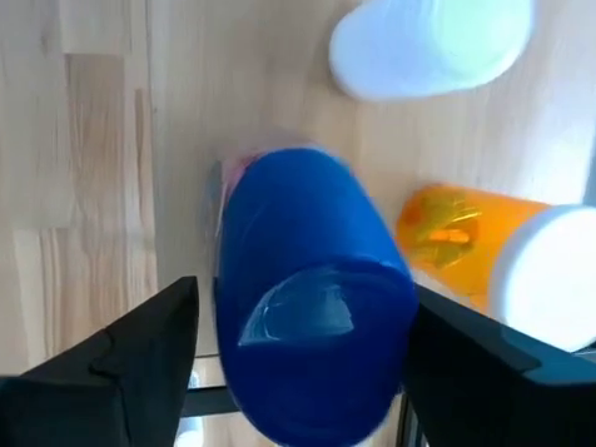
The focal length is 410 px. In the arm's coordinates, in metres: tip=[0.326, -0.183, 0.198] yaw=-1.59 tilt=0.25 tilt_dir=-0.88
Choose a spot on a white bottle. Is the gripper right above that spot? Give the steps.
White bottle: at (417, 45)
Where the gripper would land: (296, 290)
Error right in the picture ≈ 0.031 m
Error up in the picture ≈ 0.064 m
Picture right, in the arm's axes = (cos(yaw), sin(yaw)) = (cos(-1.59), sin(-1.59)) = (-0.019, -1.000)
Picture up, in the arm's axes = (-sin(yaw), cos(yaw)) = (1.000, -0.019)
Move = error right × picture right + error up × picture up = 0.031 × (-0.019, -1.000) + 0.064 × (1.000, -0.019) = (0.063, -0.032) m
New position = tip + move = (0.326, -0.183) + (0.063, -0.032) = (0.389, -0.215) m
Length of the move = √(0.063² + (-0.032)²) = 0.071 m
Lined up (within 0.02 m)? 0.071 ≥ 0.02, so no
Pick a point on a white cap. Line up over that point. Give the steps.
White cap: at (565, 278)
Where the gripper would land: (296, 290)
Error right in the picture ≈ 0.077 m
Error up in the picture ≈ 0.001 m
Picture right, in the arm's axes = (cos(yaw), sin(yaw)) = (cos(-1.59), sin(-1.59)) = (-0.019, -1.000)
Picture up, in the arm's axes = (-sin(yaw), cos(yaw)) = (1.000, -0.019)
Move = error right × picture right + error up × picture up = 0.077 × (-0.019, -1.000) + 0.001 × (1.000, -0.019) = (0.000, -0.077) m
New position = tip + move = (0.326, -0.183) + (0.000, -0.077) = (0.326, -0.260) m
Length of the move = √(0.000² + (-0.077)²) = 0.077 m
Already lined up (within 0.02 m)? 0.077 ≥ 0.02, so no
